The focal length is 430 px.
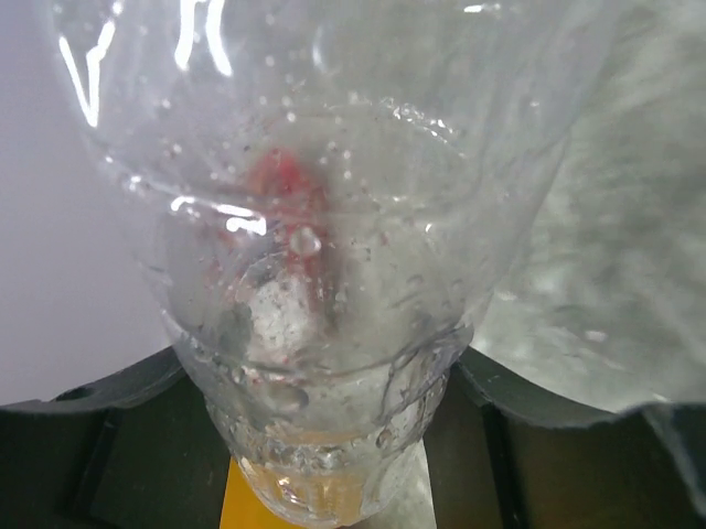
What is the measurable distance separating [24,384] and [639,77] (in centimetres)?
68.8

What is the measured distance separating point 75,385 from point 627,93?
0.676 m

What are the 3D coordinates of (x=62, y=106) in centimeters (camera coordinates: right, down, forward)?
(-28.0, -15.6, 41.4)

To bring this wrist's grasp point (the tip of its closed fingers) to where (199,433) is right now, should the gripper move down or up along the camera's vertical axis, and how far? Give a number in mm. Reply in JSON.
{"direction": "down", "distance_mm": 20}

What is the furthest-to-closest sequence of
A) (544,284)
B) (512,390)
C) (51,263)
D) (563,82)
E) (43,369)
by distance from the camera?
(43,369) > (51,263) > (563,82) > (544,284) > (512,390)

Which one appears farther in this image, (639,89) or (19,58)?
(19,58)

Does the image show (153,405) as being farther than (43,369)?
No

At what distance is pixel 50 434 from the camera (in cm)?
4.9

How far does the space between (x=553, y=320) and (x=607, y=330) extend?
0.029 metres

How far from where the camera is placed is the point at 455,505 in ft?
0.293

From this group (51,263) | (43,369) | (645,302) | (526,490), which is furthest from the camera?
(43,369)

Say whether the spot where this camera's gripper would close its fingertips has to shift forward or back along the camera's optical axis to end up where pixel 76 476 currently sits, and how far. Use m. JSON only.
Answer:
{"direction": "back", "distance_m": 0.091}

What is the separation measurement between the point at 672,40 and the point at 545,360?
7.57 inches

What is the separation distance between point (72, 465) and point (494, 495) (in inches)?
2.40

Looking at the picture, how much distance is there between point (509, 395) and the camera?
7.7 centimetres

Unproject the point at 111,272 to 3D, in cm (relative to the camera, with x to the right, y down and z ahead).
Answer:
(-29.5, 0.7, 52.9)

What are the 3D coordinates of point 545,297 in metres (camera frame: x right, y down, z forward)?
(0.119, 0.018, 0.264)

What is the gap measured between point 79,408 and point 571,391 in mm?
253

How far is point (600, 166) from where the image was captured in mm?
252

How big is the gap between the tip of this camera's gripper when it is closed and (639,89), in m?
0.227

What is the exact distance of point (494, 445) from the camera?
0.065 meters

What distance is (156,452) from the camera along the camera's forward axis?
2.99 inches

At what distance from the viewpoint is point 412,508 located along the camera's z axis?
308 mm

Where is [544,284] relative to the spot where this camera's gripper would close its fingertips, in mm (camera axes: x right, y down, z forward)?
(125, -7, 116)

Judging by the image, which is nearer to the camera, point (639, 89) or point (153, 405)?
point (153, 405)

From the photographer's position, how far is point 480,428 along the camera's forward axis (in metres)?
0.071

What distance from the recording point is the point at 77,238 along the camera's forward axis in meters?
0.487
